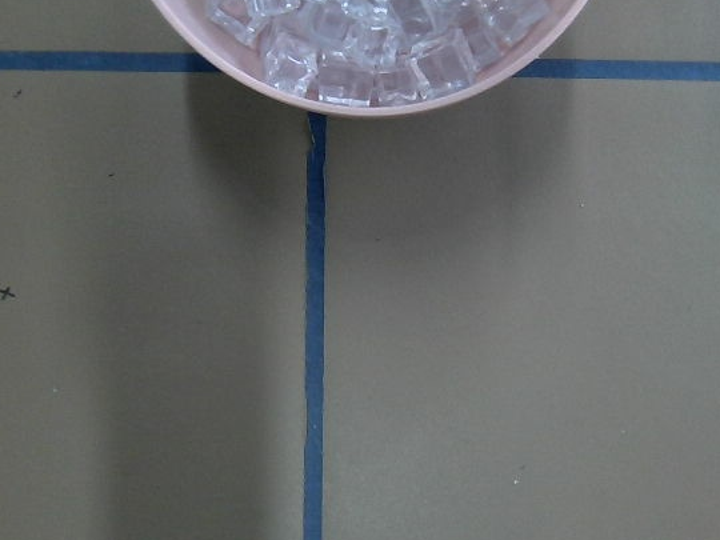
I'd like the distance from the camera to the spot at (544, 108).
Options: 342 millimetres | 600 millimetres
342 millimetres

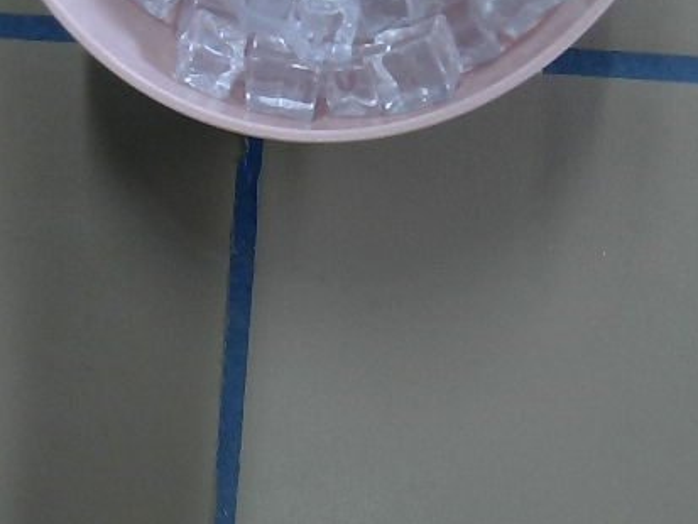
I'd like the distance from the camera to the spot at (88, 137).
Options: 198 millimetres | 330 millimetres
330 millimetres

